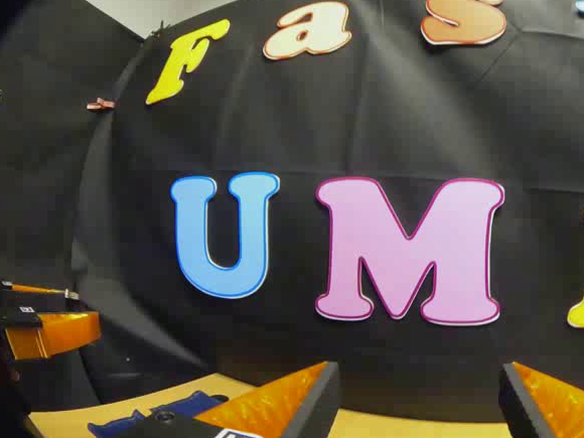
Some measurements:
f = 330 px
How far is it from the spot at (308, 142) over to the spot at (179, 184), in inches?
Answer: 13.6 inches
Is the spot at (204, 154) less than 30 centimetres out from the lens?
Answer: no
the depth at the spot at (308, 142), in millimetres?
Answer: 609 millimetres
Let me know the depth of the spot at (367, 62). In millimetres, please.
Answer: 573 millimetres
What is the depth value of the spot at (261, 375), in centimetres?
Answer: 71.3 centimetres
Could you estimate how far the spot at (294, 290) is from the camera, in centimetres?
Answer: 62.7 centimetres
